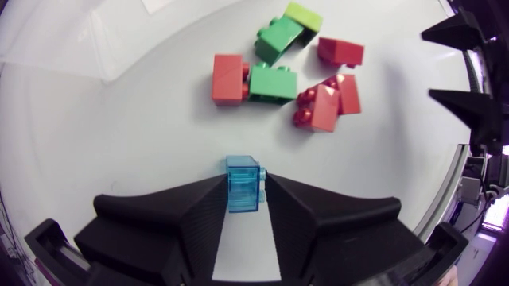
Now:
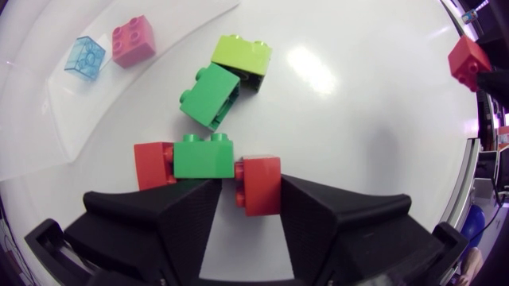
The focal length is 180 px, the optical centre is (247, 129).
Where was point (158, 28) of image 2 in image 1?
out of view
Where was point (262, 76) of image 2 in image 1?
[315, 33]
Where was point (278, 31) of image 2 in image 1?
[321, 11]
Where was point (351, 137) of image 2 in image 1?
[366, 97]
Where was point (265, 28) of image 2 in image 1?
[311, 7]
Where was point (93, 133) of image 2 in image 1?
[146, 57]
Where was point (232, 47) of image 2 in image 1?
[299, 9]
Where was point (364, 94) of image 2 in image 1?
[377, 71]
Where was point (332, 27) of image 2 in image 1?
[358, 19]
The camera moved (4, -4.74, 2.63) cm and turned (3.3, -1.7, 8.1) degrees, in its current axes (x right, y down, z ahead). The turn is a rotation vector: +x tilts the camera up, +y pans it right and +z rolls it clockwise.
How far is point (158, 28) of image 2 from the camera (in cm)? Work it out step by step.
In image 1: out of view, so can't triangulate
Depth ≈ 12.5 cm
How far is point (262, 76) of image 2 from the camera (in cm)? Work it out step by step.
In image 1: (315, 33)
Lens distortion: too large to triangulate
Depth ≈ 9.7 cm
